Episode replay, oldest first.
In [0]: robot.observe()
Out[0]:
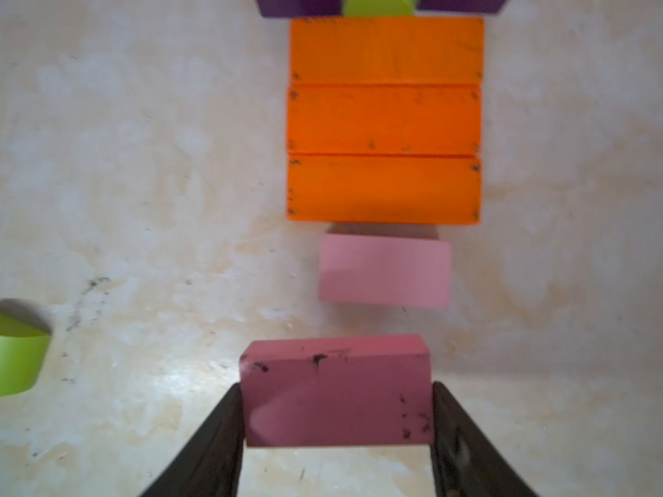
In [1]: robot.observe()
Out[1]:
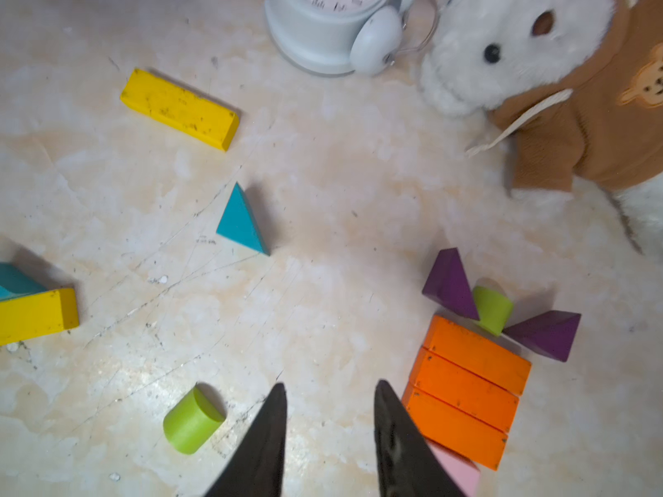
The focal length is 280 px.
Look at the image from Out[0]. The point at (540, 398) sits 145 millimeters from the camera.
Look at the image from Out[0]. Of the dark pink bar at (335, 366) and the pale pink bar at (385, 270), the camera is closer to the dark pink bar.
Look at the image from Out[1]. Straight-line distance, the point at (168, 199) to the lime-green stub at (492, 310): 297 millimeters.
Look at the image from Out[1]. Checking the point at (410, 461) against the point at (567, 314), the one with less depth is the point at (410, 461).
